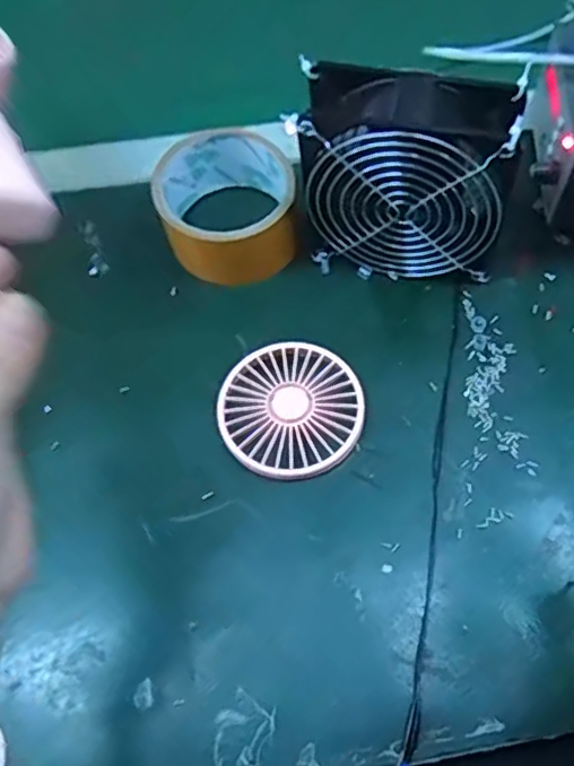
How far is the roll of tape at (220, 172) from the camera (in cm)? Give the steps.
Endpoints: (224, 129), (224, 286)
Physical size ≈ 10.3 cm
Size in the image = 286 − 129 = 157 px
Focal length ≈ 660 px
Depth = focal length × physical size ÷ size in the image = 660 × 10.3 ÷ 157 = 43.3 cm
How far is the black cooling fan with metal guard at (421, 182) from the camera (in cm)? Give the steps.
Endpoints: (292, 120), (518, 118)
Physical size ≈ 13.7 cm
Size in the image = √((518 − 292)² + (120 − 118)²) = 226 px
Depth = focal length × physical size ÷ size in the image = 660 × 13.7 ÷ 226 = 40.0 cm
